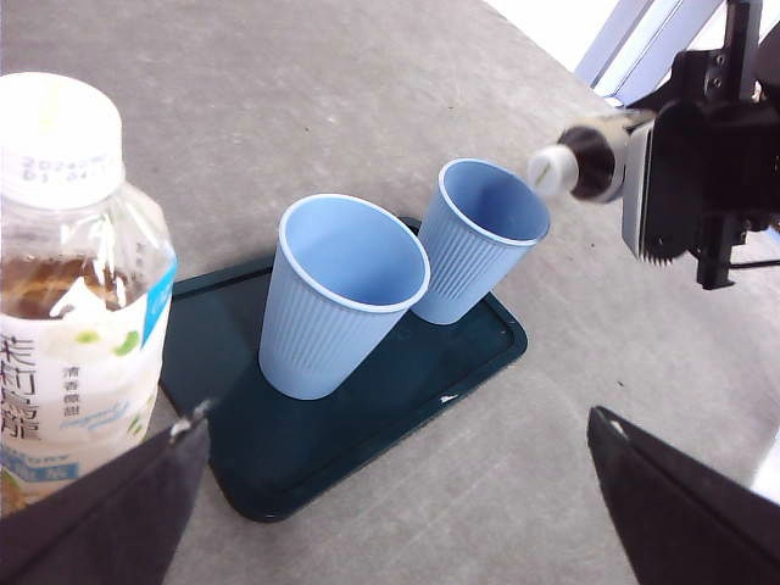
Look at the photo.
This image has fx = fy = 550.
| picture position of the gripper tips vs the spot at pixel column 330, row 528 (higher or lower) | higher |
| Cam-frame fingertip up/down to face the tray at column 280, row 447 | down |
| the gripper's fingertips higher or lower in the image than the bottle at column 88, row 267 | lower |
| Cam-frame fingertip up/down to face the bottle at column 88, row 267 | up |
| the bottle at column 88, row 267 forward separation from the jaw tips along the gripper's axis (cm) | 3.5 |
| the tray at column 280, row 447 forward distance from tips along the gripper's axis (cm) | 16.2 |
